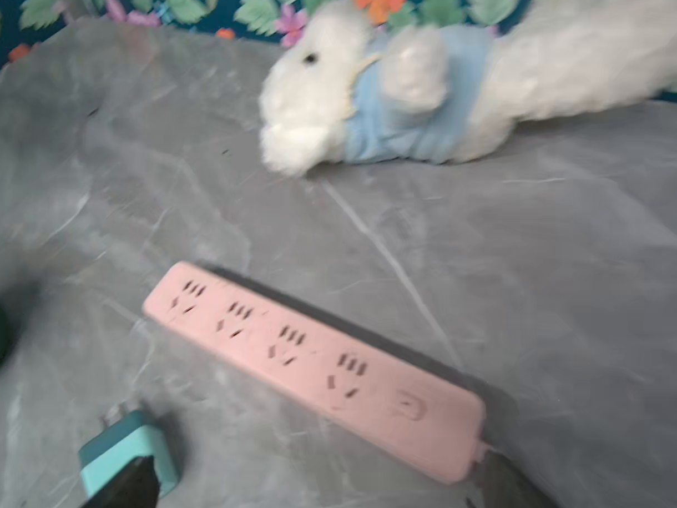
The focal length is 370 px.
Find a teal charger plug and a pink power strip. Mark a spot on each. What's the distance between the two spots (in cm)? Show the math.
Teal charger plug: at (131, 437), depth ≈ 21.9 cm
Pink power strip: at (383, 398), depth ≈ 20.8 cm
Difference in the image plane ≈ 14.8 cm
Depth difference = 21.9 − 20.8 = 1.1 cm
Distance = √(difference in the image plane² + depth difference²) = √(14.8² + 1.1²) = 14.8 cm
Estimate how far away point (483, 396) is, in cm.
22.8
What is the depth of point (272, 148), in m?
0.30
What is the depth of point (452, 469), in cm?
18.2
